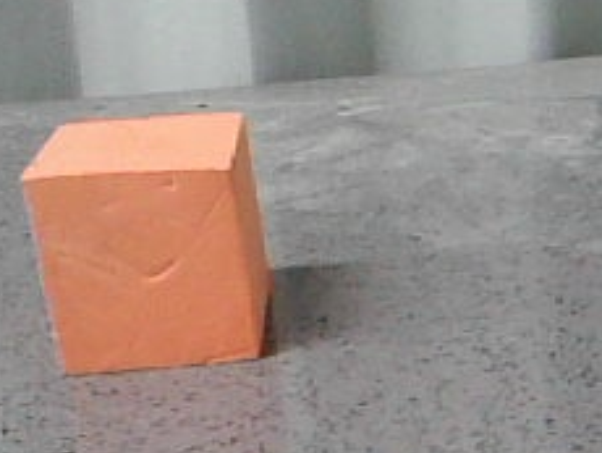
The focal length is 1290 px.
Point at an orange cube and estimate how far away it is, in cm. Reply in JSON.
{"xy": [142, 205], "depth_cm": 36.8}
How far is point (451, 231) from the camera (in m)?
0.481
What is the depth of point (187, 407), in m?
0.366
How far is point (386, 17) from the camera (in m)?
0.716
